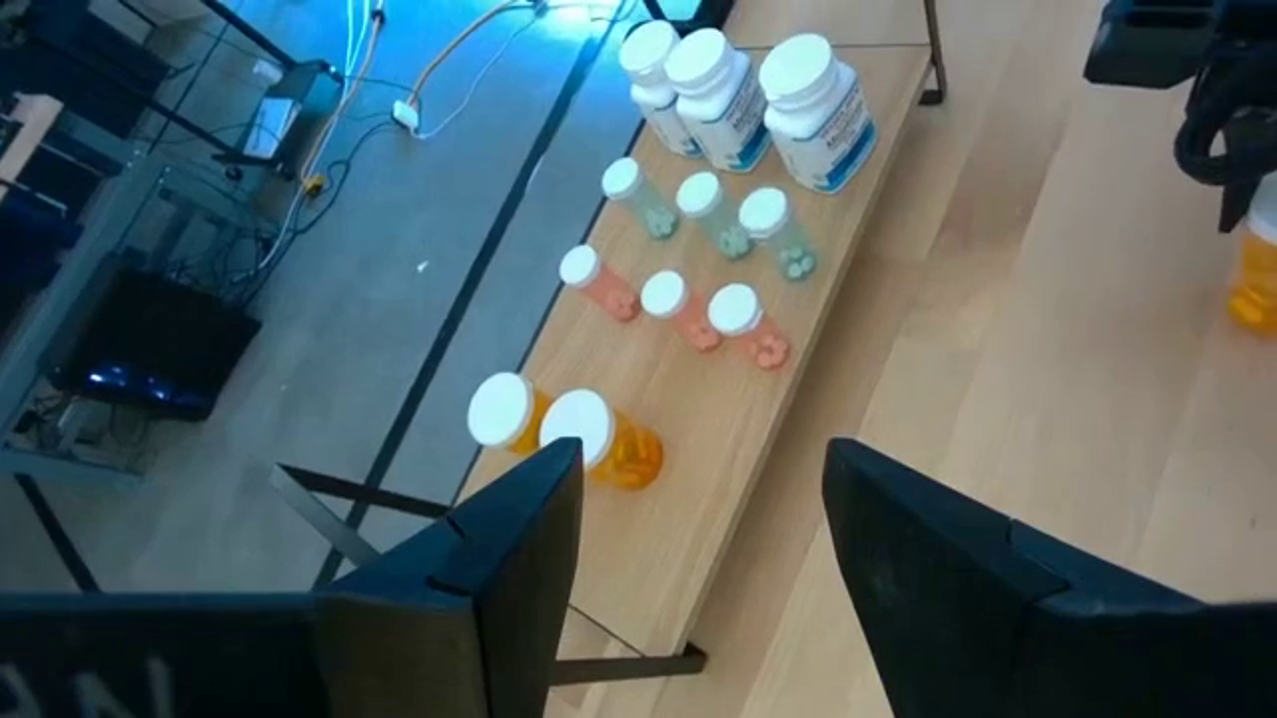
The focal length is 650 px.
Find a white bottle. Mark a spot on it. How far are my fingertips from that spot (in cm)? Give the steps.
Where the fingertips would meet: pixel (704, 478), depth: about 11.0 cm
White bottle: pixel (819, 118), depth: about 34.9 cm
Forward = object depth - fingertip depth = 34.9 - 11.0 = 23.9 cm
Right of the fingertips: about 8.5 cm
Down from the fingertips: about -15.3 cm
Distance = sqrt(forward^2 + right^2 + down^2) = sqrt(23.9^2 + 8.5^2 + (-15.3)^2) = 29.6 cm
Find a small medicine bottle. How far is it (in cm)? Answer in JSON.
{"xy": [623, 451], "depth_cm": 35.7}
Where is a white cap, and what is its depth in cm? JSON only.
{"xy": [579, 417], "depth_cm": 34.4}
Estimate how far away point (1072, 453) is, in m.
0.324
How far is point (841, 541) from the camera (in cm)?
9.9
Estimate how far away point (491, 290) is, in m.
1.936
